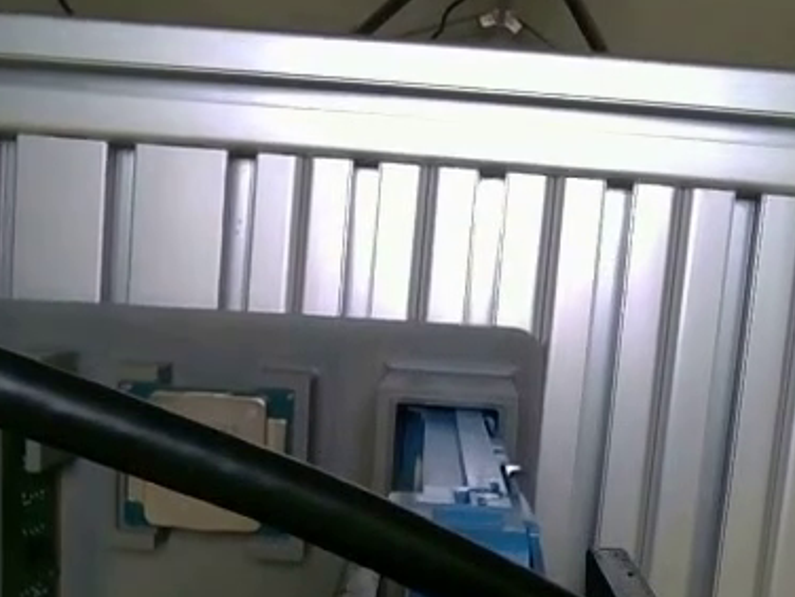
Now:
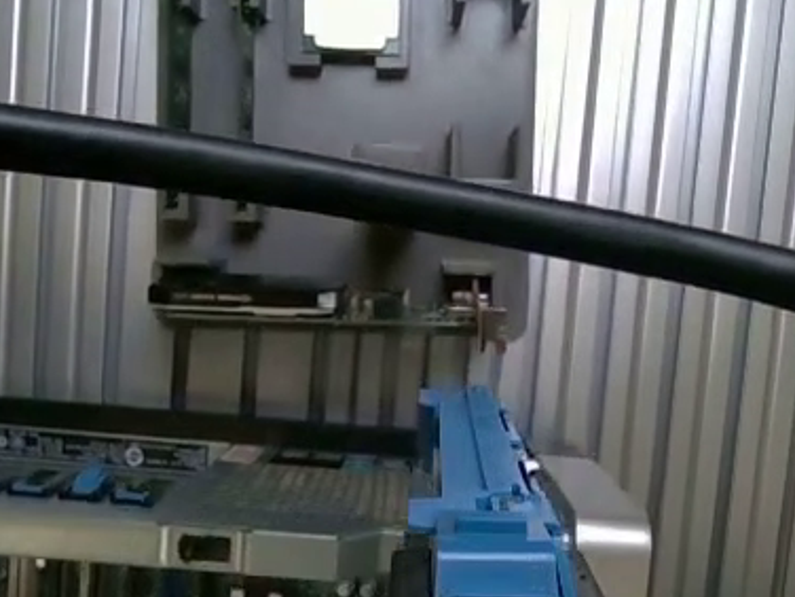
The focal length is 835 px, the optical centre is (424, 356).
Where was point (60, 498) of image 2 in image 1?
out of view
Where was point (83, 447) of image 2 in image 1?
out of view
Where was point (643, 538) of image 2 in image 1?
out of view
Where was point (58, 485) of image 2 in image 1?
out of view
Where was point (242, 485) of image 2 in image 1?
out of view
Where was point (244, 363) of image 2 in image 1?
out of view
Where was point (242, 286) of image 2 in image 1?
out of view
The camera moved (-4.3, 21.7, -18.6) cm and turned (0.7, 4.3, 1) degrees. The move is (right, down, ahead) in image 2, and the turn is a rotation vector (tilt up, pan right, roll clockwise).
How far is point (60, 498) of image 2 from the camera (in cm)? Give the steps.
In image 1: out of view, so can't triangulate
Estimated depth ≈ 32.3 cm
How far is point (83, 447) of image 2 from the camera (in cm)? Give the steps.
In image 1: out of view, so can't triangulate
Estimated depth ≈ 44.9 cm
